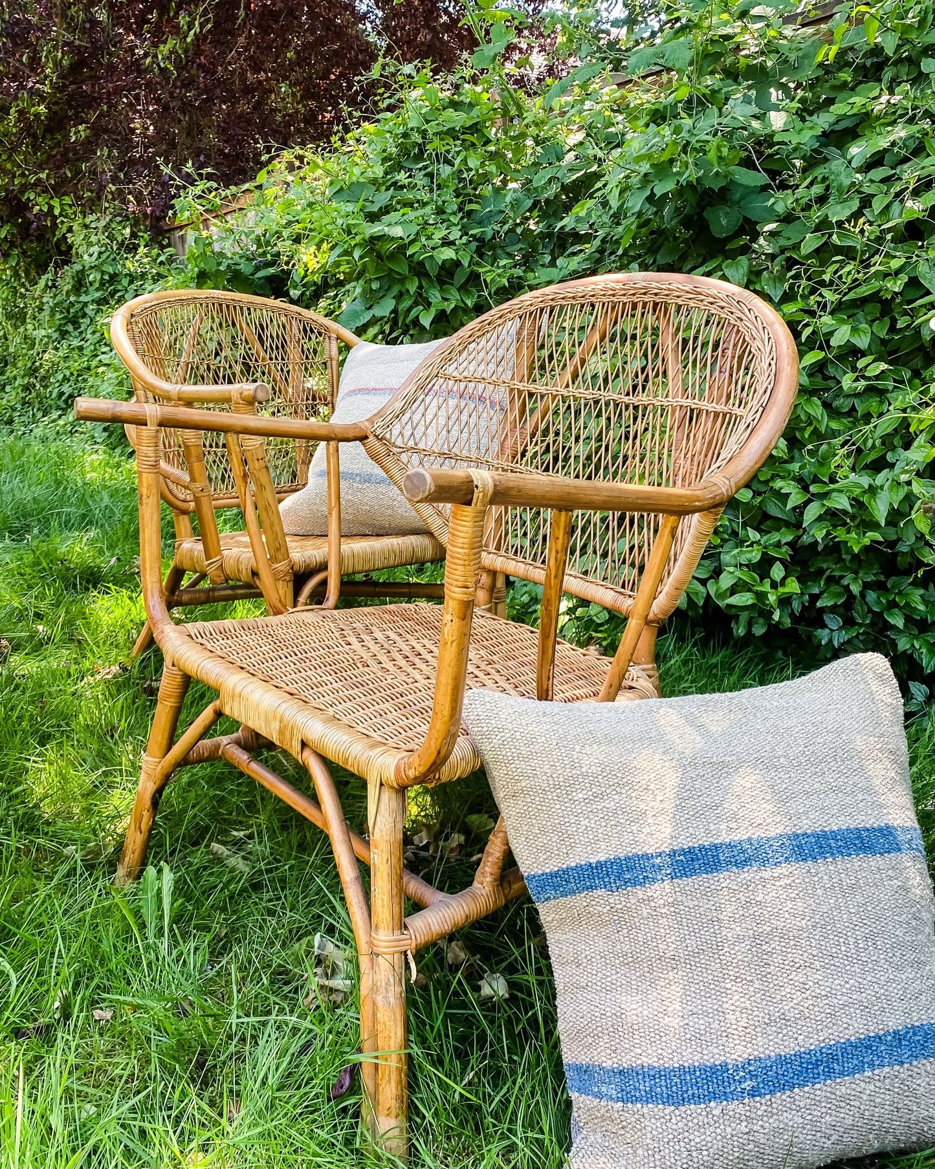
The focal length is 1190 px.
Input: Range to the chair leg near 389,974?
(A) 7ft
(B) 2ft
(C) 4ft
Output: (C) 4ft
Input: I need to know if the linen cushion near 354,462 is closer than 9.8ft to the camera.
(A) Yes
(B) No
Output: (A) Yes
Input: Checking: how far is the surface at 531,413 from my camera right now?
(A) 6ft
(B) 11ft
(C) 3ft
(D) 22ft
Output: (A) 6ft
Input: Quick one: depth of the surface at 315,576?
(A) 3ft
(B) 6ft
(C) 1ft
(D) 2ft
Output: (B) 6ft
